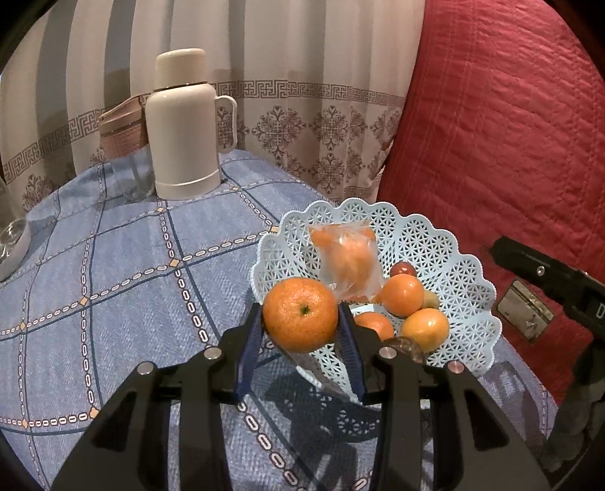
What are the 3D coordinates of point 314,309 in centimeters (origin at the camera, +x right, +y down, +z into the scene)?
(0.7, 2.8, 10.5)

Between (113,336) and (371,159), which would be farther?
(371,159)

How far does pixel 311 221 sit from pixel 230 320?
0.122m

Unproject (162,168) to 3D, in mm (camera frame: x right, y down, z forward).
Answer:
(-219, -128, 307)

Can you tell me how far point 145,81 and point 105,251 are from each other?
376 millimetres

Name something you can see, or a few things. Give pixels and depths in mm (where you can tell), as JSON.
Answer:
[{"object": "red quilt", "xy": [503, 125]}, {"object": "blue checked tablecloth", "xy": [125, 272], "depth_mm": 208}, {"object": "pink container", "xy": [123, 128], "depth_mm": 239}, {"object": "pale blue lattice fruit basket", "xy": [465, 272], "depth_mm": 196}, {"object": "mandarin", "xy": [300, 314], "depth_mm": 103}, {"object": "cream thermos", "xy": [181, 125], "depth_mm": 272}]

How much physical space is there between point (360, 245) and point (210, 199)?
241 millimetres

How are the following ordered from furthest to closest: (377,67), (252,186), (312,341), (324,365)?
(377,67), (252,186), (324,365), (312,341)

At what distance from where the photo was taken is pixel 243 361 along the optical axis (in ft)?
0.253

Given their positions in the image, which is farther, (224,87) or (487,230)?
(487,230)

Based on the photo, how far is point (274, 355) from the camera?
0.165m

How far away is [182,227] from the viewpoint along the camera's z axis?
27.1 cm

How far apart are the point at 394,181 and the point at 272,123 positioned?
679 mm

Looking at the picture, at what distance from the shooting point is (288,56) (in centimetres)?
44.5

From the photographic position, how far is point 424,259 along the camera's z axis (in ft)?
0.769

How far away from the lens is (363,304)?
0.676ft

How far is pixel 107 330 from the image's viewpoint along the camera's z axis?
6.10 inches

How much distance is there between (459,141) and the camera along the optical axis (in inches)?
27.05
